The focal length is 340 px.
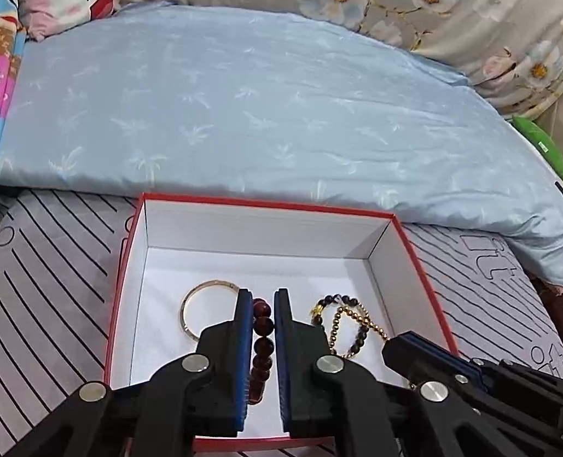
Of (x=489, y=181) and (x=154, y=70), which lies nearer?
(x=154, y=70)

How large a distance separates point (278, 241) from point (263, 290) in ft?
0.15

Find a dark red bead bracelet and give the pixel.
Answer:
[263,338]

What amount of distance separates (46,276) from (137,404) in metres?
0.24

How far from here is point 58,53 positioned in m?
0.46

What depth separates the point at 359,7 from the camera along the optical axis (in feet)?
2.89

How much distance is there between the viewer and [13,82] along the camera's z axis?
35.5 cm

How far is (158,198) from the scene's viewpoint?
0.26 metres

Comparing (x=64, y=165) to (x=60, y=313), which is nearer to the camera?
(x=60, y=313)

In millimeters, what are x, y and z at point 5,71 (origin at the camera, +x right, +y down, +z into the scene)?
(-389, -218, 316)

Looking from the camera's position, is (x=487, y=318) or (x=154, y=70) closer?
(x=487, y=318)

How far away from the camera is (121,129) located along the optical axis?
0.34 meters

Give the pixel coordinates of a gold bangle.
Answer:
(201, 293)

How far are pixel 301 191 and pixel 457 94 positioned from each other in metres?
0.91

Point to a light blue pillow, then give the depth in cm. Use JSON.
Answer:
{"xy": [262, 101], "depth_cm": 47.4}

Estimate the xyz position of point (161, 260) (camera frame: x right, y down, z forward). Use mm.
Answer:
(-106, 29, 284)

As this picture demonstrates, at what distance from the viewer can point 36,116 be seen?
1.057 ft

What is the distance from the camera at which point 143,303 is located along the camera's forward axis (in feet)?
0.82

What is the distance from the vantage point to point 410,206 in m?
0.38

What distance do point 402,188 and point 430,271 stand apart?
10.9 cm
